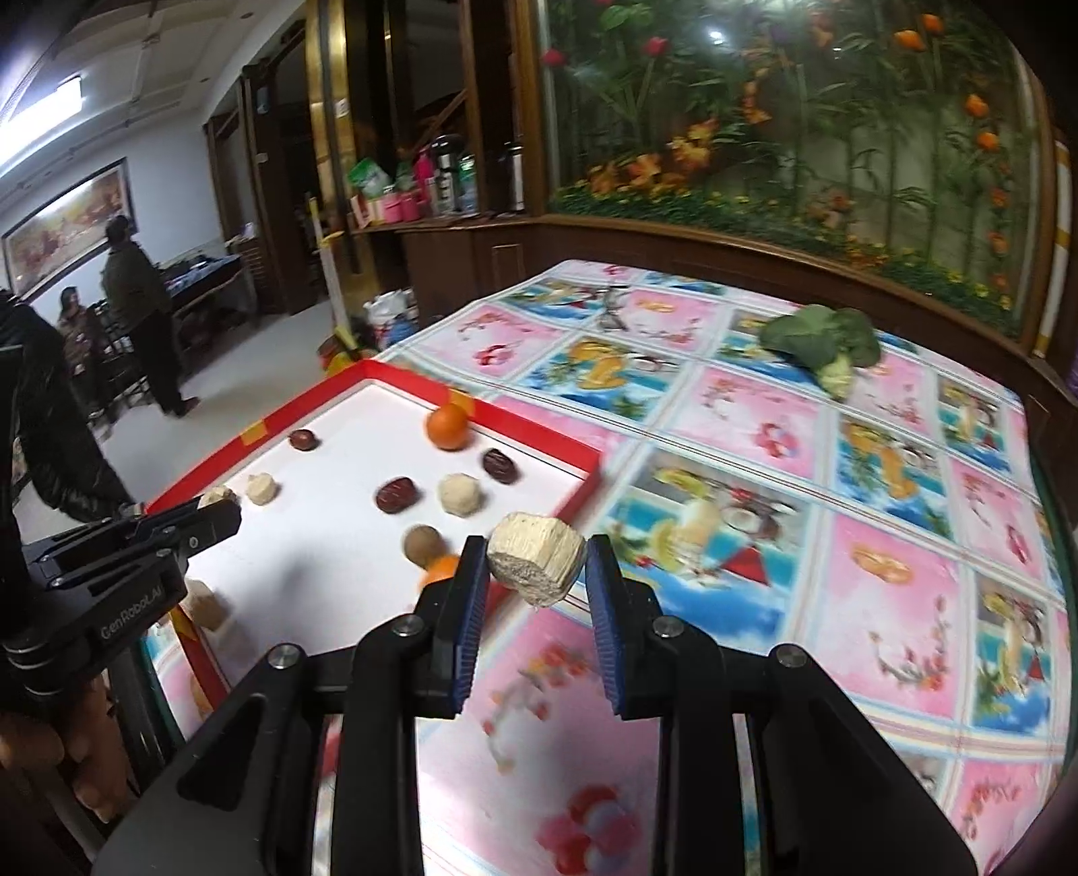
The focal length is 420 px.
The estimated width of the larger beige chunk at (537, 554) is 2.6 cm.
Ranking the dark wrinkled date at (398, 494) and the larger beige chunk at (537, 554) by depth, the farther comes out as the dark wrinkled date.
